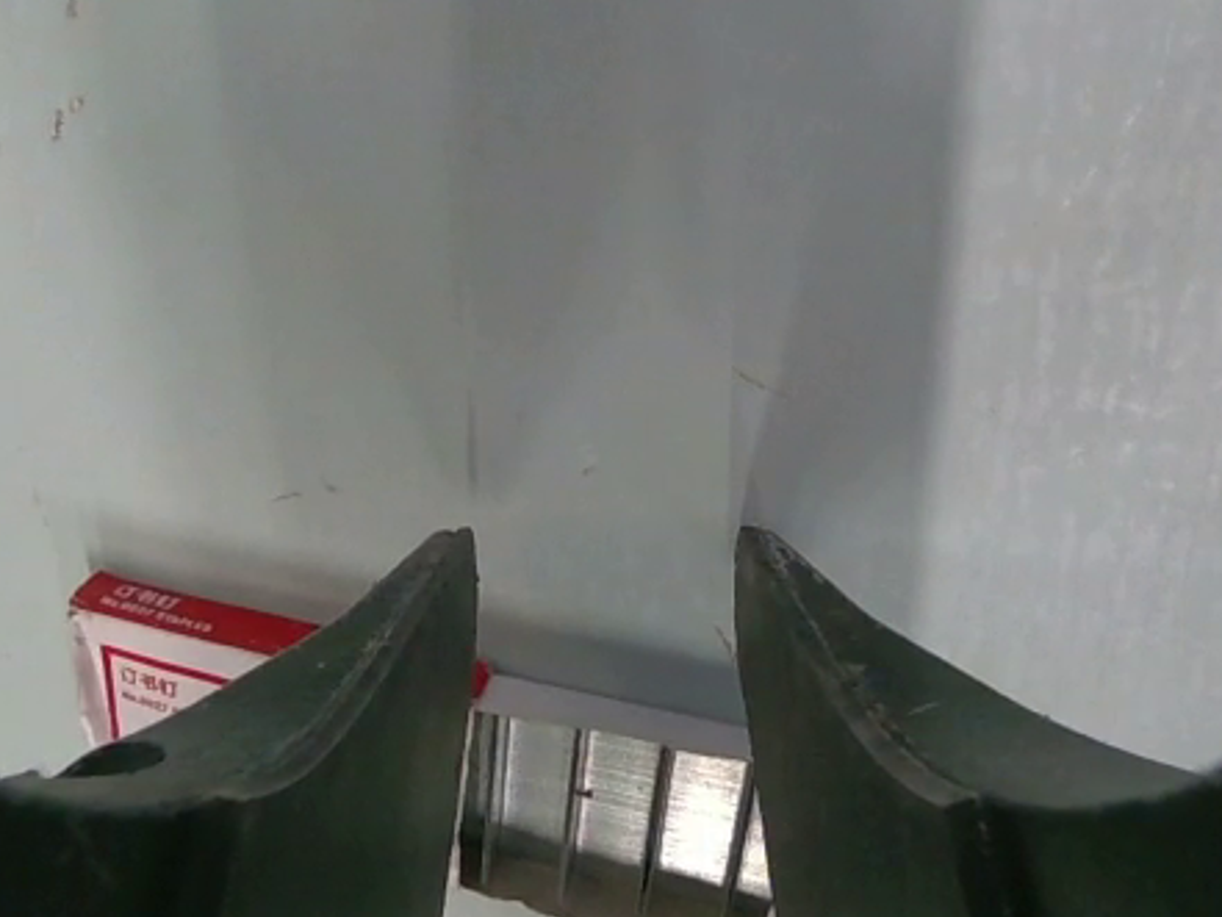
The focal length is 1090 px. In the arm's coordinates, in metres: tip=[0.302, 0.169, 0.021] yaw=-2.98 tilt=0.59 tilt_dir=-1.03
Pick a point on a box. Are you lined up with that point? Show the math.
Box: pixel (159, 646)
Spot straight below the gripper: (615, 531)
Gap right in the image ≈ -0.075 m
Gap up in the image ≈ -0.025 m
Image right, in the arm's axes = (cos(yaw), sin(yaw)) = (cos(-2.98), sin(-2.98)) = (-0.987, -0.161)
Image up, in the arm's axes = (-sin(yaw), cos(yaw)) = (0.161, -0.987)
Move = gap right · image right + gap up · image up = -0.075 · (-0.987, -0.161) + (-0.025) · (0.161, -0.987) = (0.070, 0.037) m
Goal = tip + move = (0.302, 0.169) + (0.070, 0.037) = (0.372, 0.206) m
Length of the move = √(0.070² + 0.037²) = 0.079 m
Lined up (within 0.02 m)? 0.079 ≥ 0.02, so no
